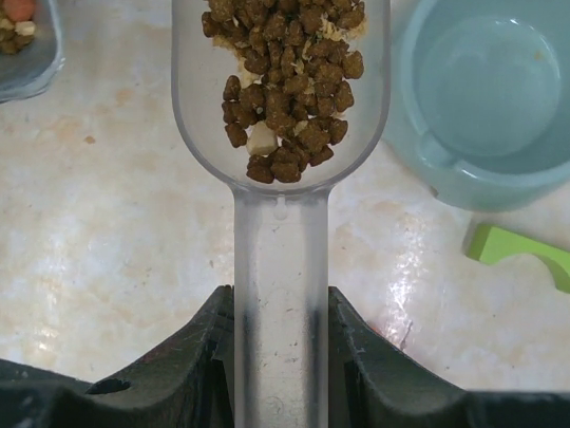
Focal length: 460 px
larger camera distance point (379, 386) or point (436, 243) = Point (436, 243).
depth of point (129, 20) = 0.325 m.
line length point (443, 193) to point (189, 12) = 0.223 m.
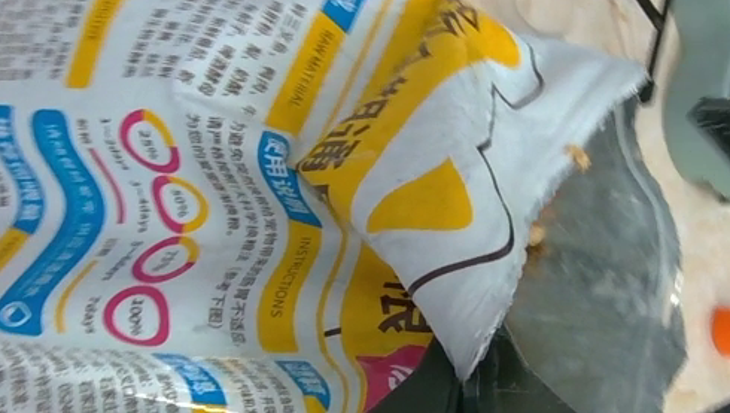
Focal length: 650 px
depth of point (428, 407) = 0.089 m.
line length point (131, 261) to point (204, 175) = 0.027 m.
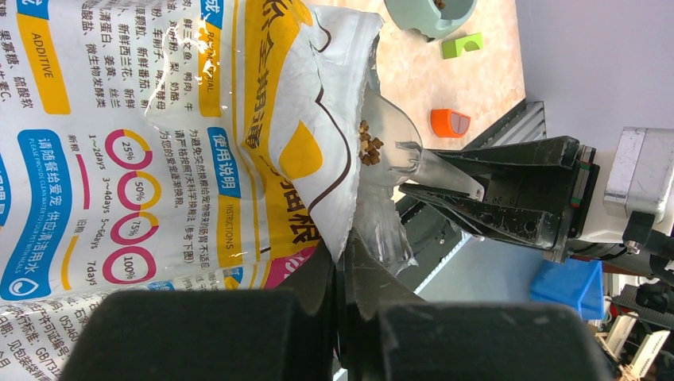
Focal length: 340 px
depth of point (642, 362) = 2.426 m.
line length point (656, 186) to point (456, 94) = 0.444 m.
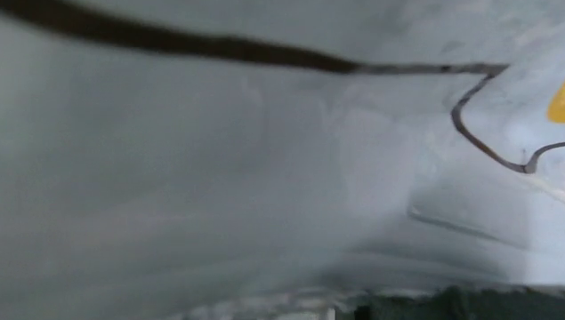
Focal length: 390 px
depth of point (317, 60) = 0.176 m.
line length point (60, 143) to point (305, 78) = 0.105 m.
